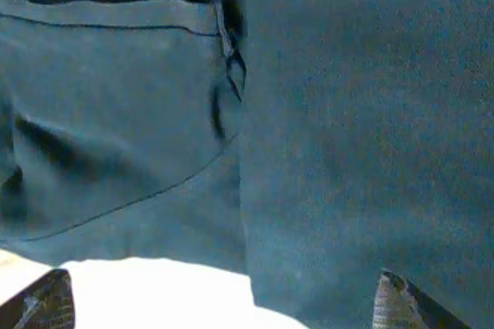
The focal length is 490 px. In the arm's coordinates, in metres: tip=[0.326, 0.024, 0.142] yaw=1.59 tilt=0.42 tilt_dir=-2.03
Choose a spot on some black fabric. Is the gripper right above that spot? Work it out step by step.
Black fabric: pixel (174, 60)
Spot straight below the gripper: (327, 160)
Offset right in the picture ≈ -0.074 m
Offset up in the picture ≈ 0.034 m
Picture right, in the arm's axes = (cos(yaw), sin(yaw)) = (cos(1.59), sin(1.59)) = (-0.019, 1.000)
Picture up, in the arm's axes = (-sin(yaw), cos(yaw)) = (-1.000, -0.019)
Move = offset right × picture right + offset up × picture up = -0.074 × (-0.019, 1.000) + 0.034 × (-1.000, -0.019) = (-0.033, -0.075) m
Target = tip + move = (0.326, 0.024) + (-0.033, -0.075) = (0.293, -0.051) m
Distance to move = √((-0.033)² + (-0.075)²) = 0.082 m
Lined up (within 0.02 m)? 0.082 ≥ 0.02, so no
